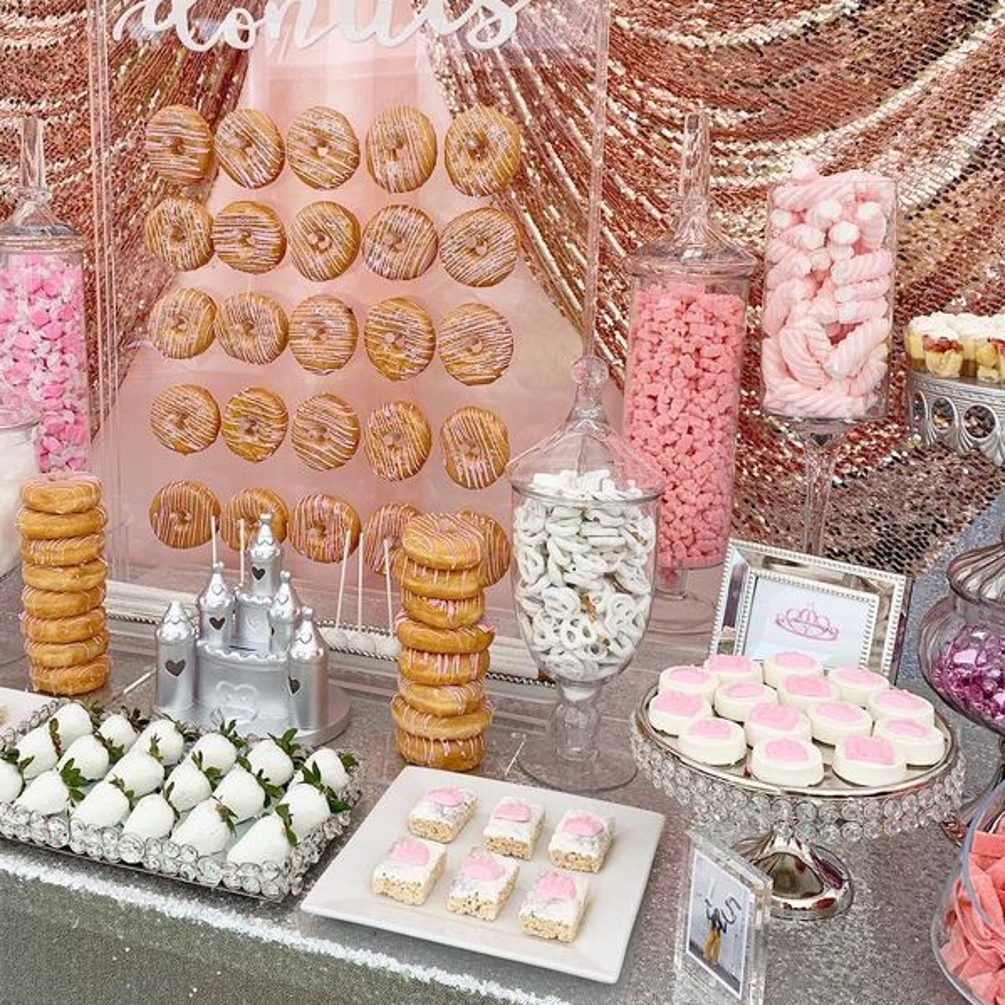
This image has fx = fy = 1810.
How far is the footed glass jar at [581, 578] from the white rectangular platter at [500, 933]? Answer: 0.38 meters
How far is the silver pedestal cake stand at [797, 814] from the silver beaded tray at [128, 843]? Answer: 0.59 meters
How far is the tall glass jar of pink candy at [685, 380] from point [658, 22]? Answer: 0.45 meters
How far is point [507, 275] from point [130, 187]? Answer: 0.55 meters
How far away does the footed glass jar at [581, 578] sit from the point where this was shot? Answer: 1.76 meters
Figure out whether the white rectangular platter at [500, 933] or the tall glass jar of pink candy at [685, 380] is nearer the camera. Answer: The white rectangular platter
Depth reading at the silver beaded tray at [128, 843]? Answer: 1.62 meters
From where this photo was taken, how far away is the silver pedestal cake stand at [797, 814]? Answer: 1.47 meters
